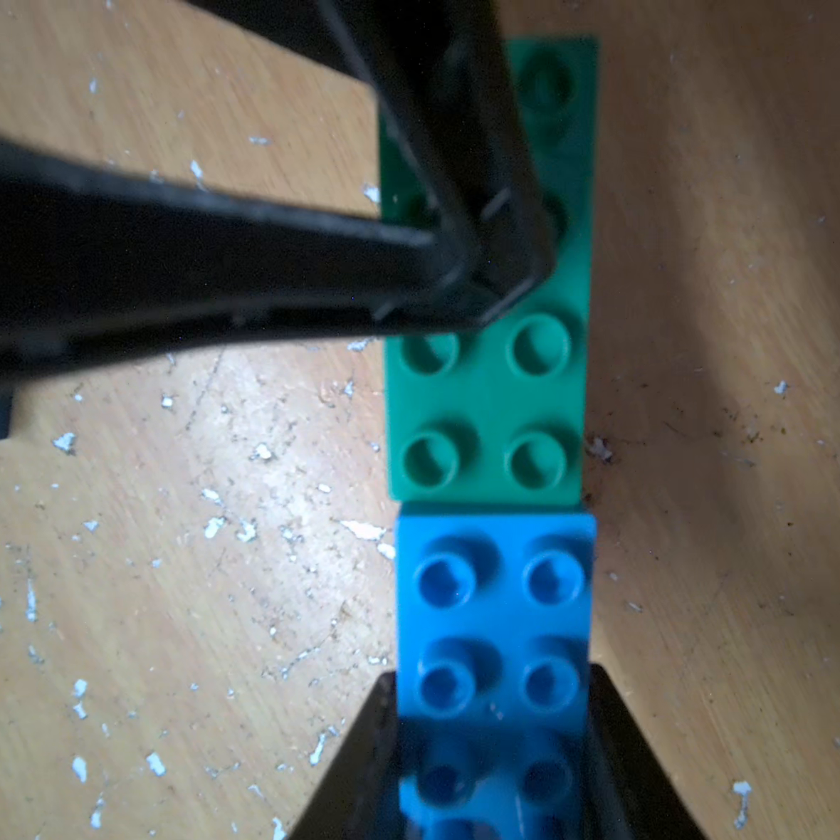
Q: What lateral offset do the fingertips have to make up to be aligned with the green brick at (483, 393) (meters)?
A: Right by 0.001 meters
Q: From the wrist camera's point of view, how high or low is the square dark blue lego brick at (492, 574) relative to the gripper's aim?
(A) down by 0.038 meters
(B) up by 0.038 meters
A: B
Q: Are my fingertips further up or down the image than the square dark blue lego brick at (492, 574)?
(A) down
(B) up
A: A
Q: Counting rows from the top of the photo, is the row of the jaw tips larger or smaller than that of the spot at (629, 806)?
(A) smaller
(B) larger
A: A
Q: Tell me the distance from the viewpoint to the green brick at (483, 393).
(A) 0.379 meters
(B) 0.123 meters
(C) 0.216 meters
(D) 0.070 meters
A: D
